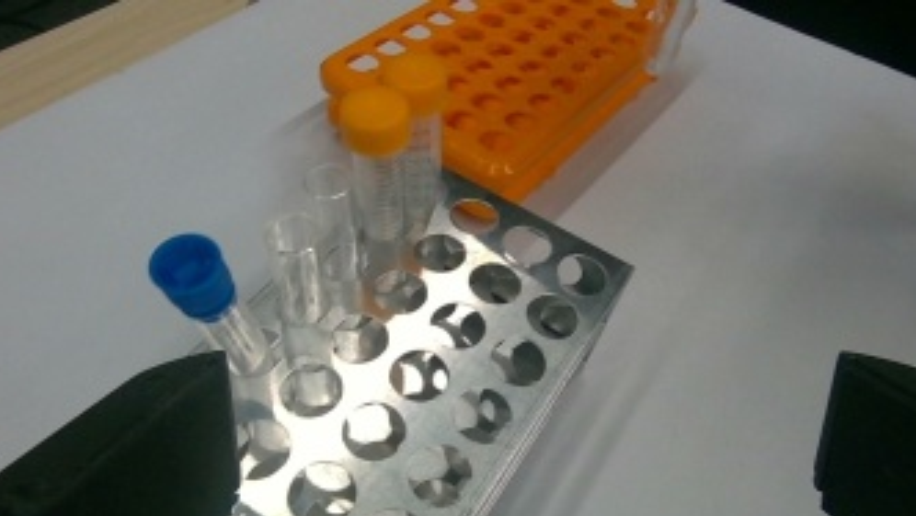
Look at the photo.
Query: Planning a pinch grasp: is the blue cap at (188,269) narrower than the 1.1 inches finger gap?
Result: yep
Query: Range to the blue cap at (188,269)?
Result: 13.8 centimeters
